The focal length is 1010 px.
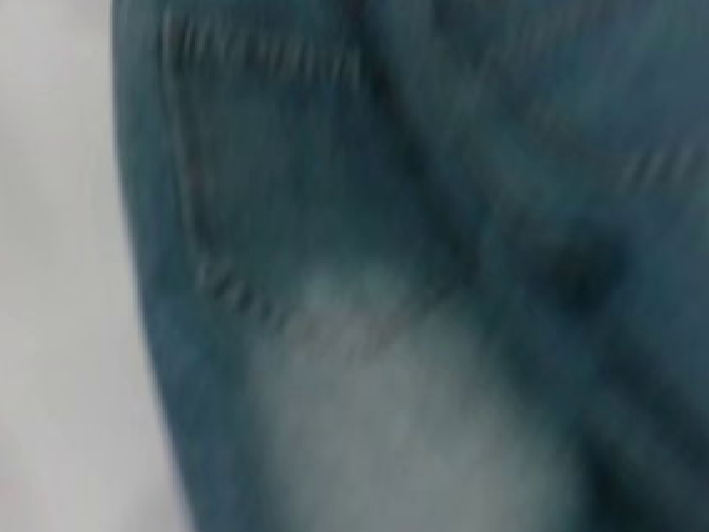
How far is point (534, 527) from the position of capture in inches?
12.52

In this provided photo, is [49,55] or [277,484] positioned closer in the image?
[277,484]

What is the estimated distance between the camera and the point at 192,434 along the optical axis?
369mm

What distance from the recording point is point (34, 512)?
1.197 ft

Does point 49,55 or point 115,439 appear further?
point 49,55

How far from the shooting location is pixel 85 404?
0.39m

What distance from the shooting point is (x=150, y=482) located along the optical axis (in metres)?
0.36

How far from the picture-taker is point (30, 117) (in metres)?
0.54

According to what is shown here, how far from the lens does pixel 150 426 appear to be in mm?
378

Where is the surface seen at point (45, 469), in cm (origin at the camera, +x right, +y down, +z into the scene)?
(-11.6, 7.6, 37.7)

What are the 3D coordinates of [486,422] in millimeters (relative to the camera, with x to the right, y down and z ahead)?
(44, 53, 346)

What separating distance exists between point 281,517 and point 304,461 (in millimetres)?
22

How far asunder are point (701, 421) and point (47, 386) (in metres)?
0.24

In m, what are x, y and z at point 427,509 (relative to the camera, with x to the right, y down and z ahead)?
(0.023, 0.078, 0.330)

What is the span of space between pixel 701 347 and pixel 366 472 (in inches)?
4.65

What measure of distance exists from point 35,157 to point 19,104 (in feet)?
0.18

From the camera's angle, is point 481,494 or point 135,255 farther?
point 135,255

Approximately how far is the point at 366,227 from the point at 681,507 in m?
0.17

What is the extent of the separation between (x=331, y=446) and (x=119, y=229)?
0.17 metres

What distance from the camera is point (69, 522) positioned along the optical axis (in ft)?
1.18

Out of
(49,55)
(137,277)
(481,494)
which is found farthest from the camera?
(49,55)

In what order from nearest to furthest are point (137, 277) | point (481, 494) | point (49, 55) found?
point (481, 494) → point (137, 277) → point (49, 55)

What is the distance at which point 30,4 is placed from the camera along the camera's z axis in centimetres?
61.8
